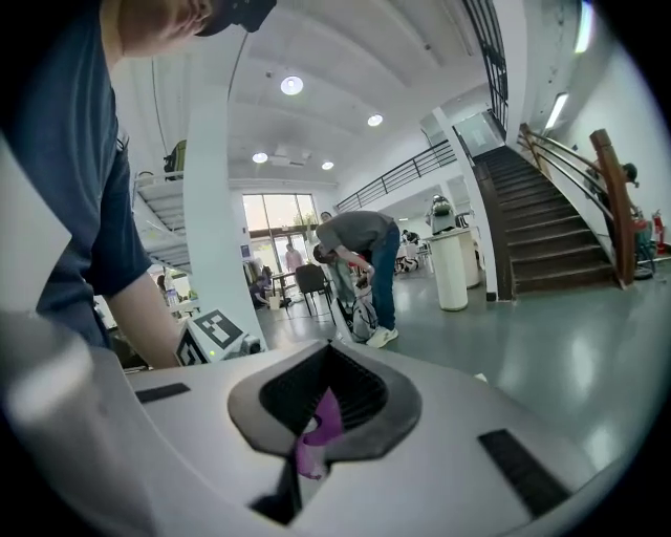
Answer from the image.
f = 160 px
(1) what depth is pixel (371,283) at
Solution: around 1.28 m
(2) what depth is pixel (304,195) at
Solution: around 7.44 m
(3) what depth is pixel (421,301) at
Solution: around 1.81 m
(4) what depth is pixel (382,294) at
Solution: around 1.26 m
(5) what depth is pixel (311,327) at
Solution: around 2.03 m
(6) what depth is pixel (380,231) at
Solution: around 1.19 m
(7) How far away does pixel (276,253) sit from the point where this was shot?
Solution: around 6.39 m
